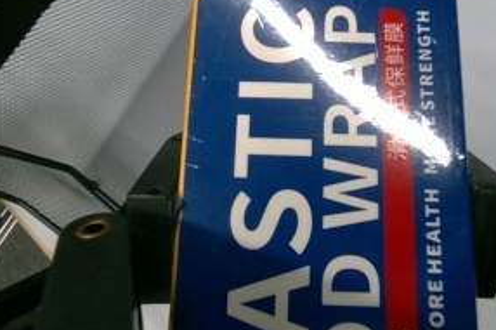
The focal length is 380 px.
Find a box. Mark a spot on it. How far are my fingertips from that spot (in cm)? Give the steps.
Where the fingertips would meet: at (303, 148), depth: about 11.2 cm
Box: at (323, 134), depth: about 7.1 cm
Forward = object depth - fingertip depth = 7.1 - 11.2 = -4.1 cm
Right of the fingertips: about 0.1 cm
Down from the fingertips: about -0.5 cm
Distance = sqrt(forward^2 + right^2 + down^2) = sqrt((-4.1)^2 + 0.1^2 + (-0.5)^2) = 4.1 cm
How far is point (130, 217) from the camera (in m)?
0.070
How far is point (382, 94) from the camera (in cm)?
7.2
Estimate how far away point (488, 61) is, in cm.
26.0
